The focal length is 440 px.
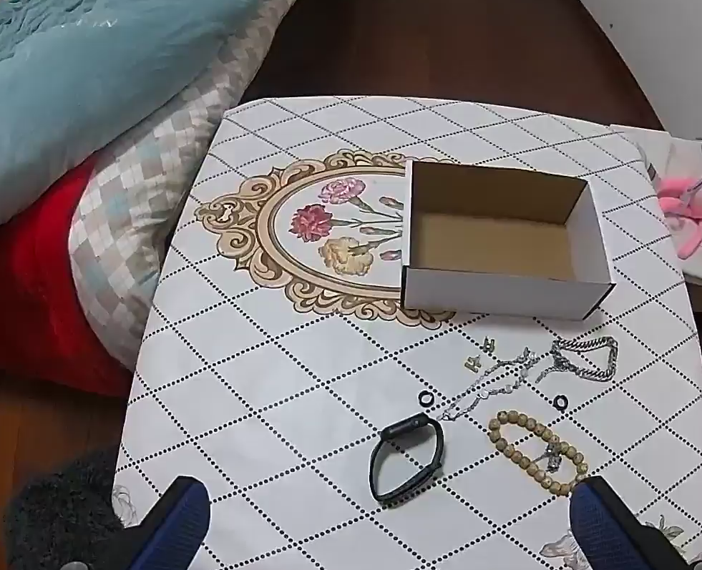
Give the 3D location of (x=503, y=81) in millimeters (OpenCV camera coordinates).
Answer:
(485, -696, 1299)

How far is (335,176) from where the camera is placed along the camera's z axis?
0.488 metres

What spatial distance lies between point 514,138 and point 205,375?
0.448 m

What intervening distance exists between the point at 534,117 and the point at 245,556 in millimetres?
605

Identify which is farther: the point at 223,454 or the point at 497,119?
the point at 497,119

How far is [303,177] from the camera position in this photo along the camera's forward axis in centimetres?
49.2

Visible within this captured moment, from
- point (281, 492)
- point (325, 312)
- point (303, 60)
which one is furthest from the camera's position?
point (303, 60)

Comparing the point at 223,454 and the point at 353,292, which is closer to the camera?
the point at 223,454

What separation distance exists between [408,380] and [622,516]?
294mm

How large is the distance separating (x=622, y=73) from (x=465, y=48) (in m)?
0.596

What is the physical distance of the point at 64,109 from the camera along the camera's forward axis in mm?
412

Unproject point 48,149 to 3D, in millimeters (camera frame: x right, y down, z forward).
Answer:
(-349, -170, 405)

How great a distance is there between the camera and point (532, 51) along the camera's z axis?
1.413m

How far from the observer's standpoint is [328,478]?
329 mm

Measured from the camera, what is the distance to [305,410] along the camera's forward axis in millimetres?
359

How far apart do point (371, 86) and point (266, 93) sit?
329mm

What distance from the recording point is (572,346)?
36.8 centimetres

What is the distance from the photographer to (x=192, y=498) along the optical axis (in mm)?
94

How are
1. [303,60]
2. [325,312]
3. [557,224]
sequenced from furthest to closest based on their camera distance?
[303,60]
[557,224]
[325,312]

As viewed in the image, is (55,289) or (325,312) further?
(55,289)

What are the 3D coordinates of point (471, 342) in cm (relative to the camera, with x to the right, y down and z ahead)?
(10.7, 5.0, 37.9)

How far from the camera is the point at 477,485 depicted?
12.46 inches

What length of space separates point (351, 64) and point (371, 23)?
0.329 metres
